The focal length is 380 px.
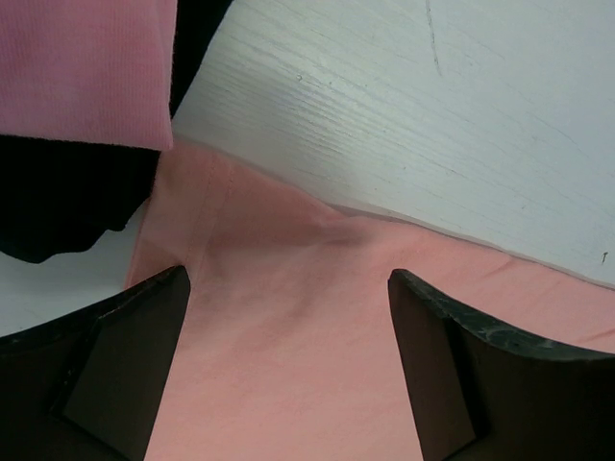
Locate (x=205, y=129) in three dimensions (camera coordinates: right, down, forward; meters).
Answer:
(-0.033, -0.037, 0.132)

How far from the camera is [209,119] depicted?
13.1cm

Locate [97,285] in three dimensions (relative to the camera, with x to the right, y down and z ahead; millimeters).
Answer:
(-79, 20, 146)

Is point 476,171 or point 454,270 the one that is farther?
point 454,270

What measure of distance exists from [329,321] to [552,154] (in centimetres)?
13.5

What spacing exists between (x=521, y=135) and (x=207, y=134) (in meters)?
0.139

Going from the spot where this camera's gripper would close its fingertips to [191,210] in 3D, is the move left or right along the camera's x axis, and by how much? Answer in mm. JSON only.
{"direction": "left", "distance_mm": 36}

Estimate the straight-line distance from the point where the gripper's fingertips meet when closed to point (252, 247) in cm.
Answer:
2.0

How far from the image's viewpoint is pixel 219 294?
0.162 m

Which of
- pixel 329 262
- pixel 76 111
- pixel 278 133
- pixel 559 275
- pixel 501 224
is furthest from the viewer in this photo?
pixel 559 275

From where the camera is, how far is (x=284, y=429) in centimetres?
21.4

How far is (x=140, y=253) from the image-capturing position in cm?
14.4

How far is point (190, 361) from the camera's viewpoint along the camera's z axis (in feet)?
0.568

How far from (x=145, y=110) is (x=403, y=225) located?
12.3 centimetres

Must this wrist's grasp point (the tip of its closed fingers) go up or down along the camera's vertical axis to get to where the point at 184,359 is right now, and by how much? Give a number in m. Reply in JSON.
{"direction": "down", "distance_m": 0.041}

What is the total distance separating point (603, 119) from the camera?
0.179 meters

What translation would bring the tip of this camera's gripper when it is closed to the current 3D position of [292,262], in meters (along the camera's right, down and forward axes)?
(0.002, -0.004, 0.015)

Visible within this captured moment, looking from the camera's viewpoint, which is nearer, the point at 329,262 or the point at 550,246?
the point at 329,262

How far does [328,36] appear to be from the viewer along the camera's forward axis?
0.423 ft

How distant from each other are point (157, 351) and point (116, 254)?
0.044m

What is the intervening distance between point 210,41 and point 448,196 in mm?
119

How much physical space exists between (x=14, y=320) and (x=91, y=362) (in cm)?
8.6

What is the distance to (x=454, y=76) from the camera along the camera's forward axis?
0.148 metres

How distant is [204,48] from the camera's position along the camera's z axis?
0.116 metres

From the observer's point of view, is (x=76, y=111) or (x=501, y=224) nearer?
(x=76, y=111)

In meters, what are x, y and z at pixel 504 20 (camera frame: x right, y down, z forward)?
(0.079, -0.082, 0.144)

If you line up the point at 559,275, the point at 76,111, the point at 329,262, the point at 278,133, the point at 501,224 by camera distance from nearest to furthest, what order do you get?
the point at 76,111, the point at 278,133, the point at 329,262, the point at 501,224, the point at 559,275
